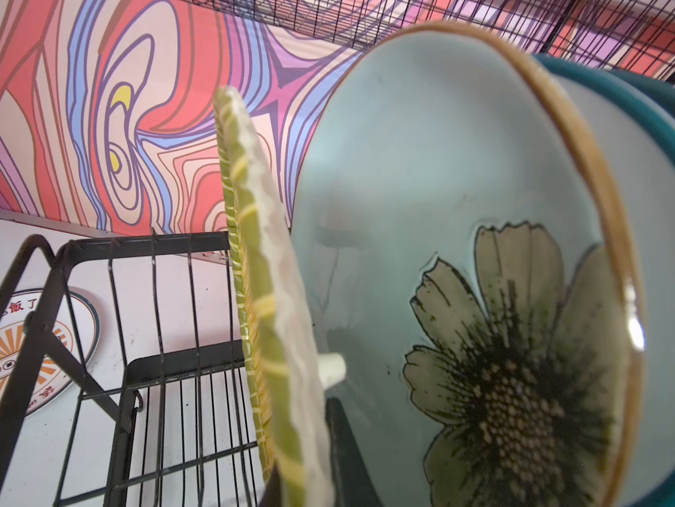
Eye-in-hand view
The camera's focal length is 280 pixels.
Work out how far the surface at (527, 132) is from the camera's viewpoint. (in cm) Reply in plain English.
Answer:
Maybe 6.8 cm.
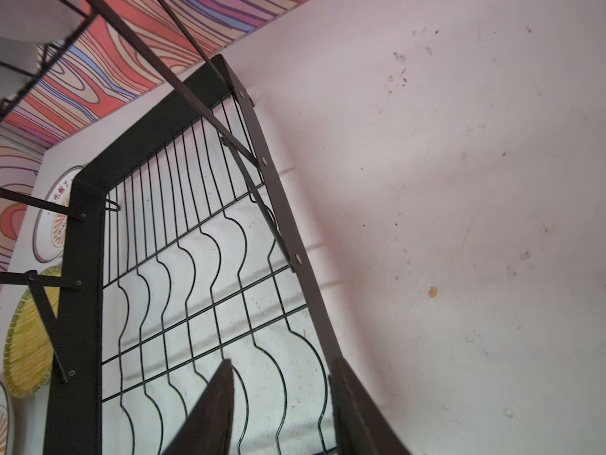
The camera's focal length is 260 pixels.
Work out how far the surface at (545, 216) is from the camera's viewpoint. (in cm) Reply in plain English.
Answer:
Maybe 19.6 cm.
